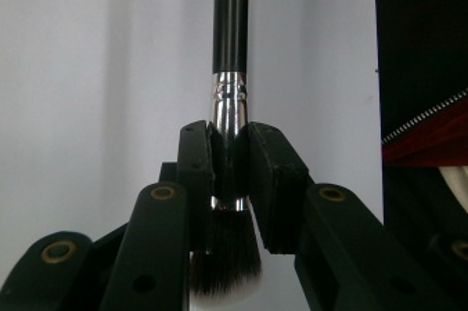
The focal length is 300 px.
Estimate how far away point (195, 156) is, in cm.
8.2
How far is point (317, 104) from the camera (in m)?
0.20
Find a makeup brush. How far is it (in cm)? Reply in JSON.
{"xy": [225, 266], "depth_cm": 8.9}
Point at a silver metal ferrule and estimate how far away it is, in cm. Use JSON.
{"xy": [229, 141], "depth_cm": 9.4}
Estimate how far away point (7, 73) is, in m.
0.18
